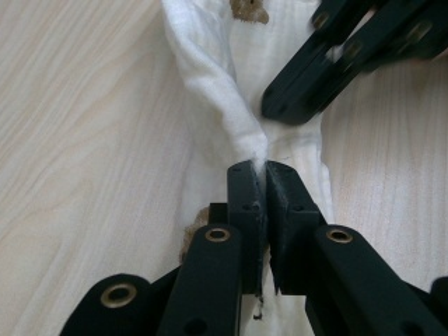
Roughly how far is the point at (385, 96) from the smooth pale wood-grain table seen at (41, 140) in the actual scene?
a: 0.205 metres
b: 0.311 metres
a
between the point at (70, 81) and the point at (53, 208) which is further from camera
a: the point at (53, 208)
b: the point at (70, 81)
b
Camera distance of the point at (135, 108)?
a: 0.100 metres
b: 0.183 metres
b
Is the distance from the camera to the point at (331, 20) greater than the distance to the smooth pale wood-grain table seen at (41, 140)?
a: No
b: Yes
a
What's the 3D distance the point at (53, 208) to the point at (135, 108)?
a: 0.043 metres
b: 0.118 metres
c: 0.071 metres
c
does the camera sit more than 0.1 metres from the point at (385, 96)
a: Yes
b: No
a
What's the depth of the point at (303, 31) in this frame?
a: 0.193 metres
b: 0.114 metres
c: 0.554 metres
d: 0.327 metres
a
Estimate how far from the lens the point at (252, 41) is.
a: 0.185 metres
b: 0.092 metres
a
